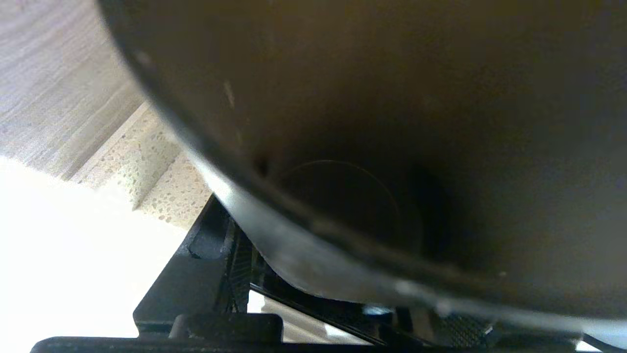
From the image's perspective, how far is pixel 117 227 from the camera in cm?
21.4

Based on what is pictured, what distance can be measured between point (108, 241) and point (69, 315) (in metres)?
0.046

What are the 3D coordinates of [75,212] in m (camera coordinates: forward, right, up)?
(0.198, -0.149, -0.019)

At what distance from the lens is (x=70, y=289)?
188 mm

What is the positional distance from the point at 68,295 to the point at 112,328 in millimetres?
35

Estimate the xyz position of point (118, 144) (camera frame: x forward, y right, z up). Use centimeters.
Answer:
(20.8, -12.8, 2.4)

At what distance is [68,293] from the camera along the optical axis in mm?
187

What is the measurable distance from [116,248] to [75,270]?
24 mm

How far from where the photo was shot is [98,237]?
0.209 m

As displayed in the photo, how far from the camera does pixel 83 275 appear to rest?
0.194 m

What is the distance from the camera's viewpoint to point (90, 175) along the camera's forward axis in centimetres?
19.6

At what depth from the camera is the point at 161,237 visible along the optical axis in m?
0.211

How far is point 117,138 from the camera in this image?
0.208 meters

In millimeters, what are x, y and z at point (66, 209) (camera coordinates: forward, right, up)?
(193, -151, -17)

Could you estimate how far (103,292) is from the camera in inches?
7.49
